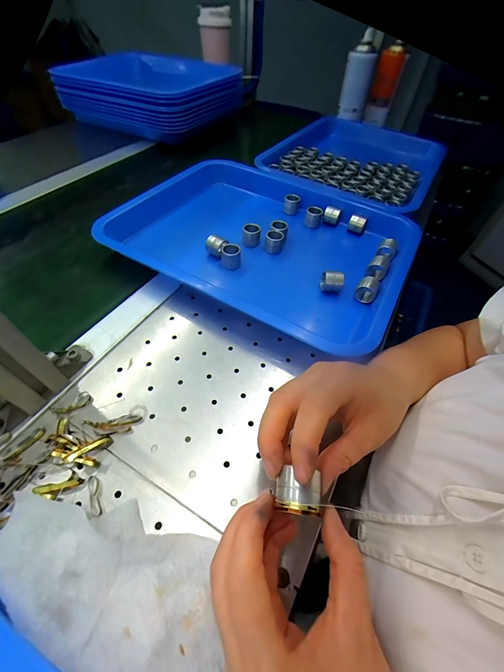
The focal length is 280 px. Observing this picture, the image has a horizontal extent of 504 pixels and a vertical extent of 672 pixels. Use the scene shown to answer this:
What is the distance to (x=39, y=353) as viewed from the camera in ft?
0.76

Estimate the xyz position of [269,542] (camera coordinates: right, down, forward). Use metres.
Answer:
(0.010, 0.124, 0.170)

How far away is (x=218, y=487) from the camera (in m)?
0.22

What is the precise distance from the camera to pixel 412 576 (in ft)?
0.54

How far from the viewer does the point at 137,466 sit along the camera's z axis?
0.23 metres

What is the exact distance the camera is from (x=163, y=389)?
0.27 meters

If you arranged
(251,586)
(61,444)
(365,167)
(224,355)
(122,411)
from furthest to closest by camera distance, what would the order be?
(365,167) > (224,355) > (122,411) > (61,444) > (251,586)

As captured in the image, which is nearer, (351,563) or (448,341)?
(351,563)

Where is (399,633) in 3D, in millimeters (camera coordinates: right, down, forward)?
(79, 160, 152)

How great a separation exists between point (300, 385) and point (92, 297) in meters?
0.29

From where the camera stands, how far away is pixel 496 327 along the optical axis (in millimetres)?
242

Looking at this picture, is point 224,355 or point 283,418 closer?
point 283,418

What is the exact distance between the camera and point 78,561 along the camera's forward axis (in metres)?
0.18

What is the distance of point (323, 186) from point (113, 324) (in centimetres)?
39.9

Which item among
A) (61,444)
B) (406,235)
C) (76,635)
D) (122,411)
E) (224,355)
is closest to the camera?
(76,635)

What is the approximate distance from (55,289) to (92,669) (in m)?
0.34

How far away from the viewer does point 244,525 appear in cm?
14.1

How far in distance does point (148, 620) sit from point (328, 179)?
61.7 cm

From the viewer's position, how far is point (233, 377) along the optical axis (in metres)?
0.28

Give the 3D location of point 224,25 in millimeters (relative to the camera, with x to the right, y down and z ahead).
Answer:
(-70, -795, 722)

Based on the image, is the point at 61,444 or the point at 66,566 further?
the point at 61,444

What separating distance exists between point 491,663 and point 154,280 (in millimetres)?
394

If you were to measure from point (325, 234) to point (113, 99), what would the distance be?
1.814 feet
